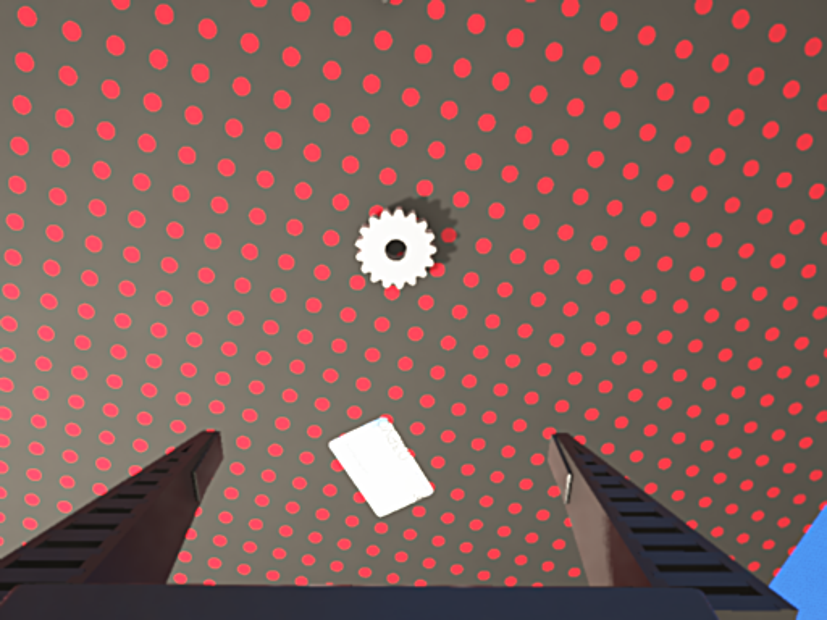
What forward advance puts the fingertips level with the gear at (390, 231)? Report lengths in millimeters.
Close to 229mm.
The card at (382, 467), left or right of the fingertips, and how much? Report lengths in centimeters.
For the card at (382, 467): 1.8cm to the left.
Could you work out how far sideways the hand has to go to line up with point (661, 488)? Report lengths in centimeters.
Around 22.6cm to the right.
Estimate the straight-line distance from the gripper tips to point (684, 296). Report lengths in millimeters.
Close to 331mm.
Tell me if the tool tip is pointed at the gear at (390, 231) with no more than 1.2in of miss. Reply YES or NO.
YES.
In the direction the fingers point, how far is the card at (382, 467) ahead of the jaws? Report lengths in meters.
Roughly 0.244m.
